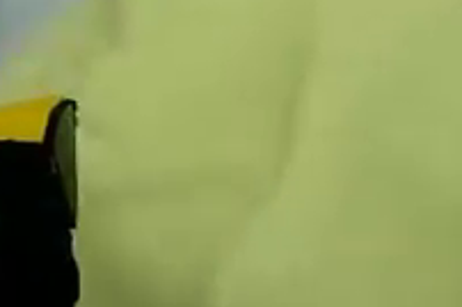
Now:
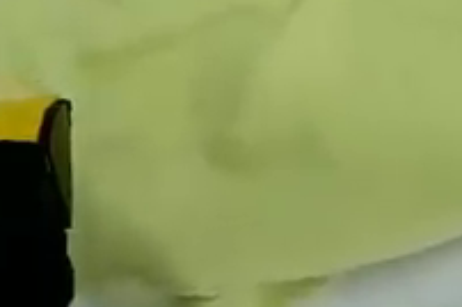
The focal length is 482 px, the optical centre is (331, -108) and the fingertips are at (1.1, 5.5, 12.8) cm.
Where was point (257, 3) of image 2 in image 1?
[253, 158]
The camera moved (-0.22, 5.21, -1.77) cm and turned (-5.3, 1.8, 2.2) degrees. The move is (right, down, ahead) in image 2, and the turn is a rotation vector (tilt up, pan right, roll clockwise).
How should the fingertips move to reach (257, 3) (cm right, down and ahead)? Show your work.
Same point in image 1: (253, 158)
Lens distortion: too large to triangulate
Depth ≈ 20.6 cm
Right of the camera ≈ -3.3 cm
Down from the camera ≈ 4.9 cm
Offset = (right, down, depth) − fingertips = (-3.3, 4.9, 20.6) − (1.1, 5.5, 12.8) = (-4.4, -0.6, 7.8) cm
Between the fingers? no
